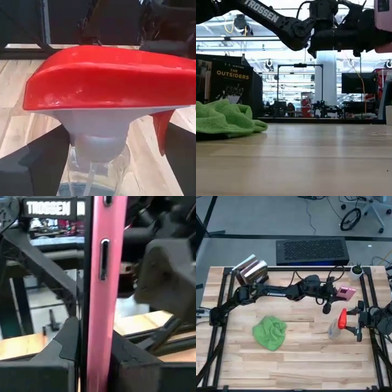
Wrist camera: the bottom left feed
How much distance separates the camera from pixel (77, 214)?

~0.261 m

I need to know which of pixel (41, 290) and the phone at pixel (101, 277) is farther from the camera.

pixel (41, 290)

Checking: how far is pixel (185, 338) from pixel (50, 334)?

~0.327 m

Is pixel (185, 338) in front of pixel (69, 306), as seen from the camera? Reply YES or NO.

NO

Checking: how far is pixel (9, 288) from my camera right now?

~0.572 m

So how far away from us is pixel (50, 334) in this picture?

~0.447 m

